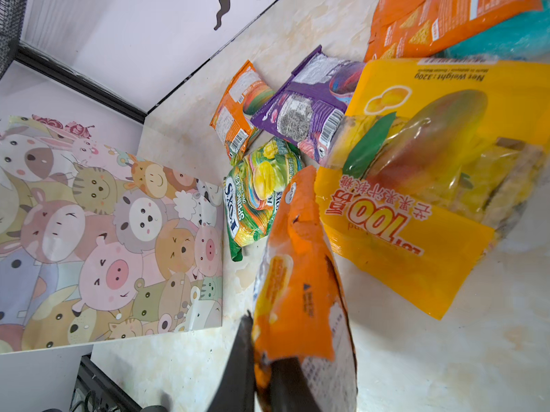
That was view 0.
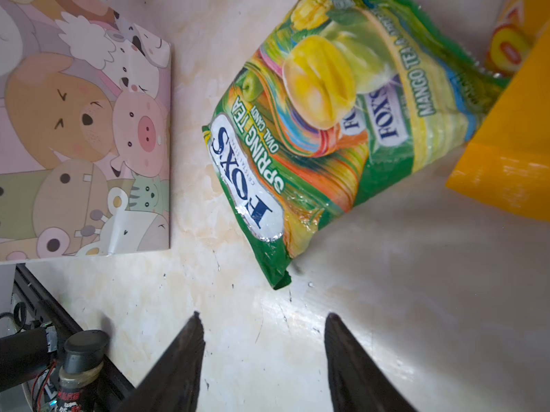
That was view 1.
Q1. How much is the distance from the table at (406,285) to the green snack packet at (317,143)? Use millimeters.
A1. 83 millimeters.

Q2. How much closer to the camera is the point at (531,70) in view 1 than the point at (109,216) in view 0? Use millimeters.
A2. 154 millimeters.

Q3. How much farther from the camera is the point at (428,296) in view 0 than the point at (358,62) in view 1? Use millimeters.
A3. 84 millimeters.

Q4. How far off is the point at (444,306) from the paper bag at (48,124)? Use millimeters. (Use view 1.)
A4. 247 millimeters.

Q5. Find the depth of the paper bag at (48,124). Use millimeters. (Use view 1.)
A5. 140 millimeters.

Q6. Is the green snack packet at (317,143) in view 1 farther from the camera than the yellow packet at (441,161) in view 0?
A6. No.

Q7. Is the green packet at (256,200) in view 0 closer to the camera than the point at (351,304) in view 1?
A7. No.

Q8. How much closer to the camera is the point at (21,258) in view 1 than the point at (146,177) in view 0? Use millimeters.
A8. 153 millimeters.

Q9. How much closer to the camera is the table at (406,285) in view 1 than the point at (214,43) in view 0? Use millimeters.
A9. 444 millimeters.

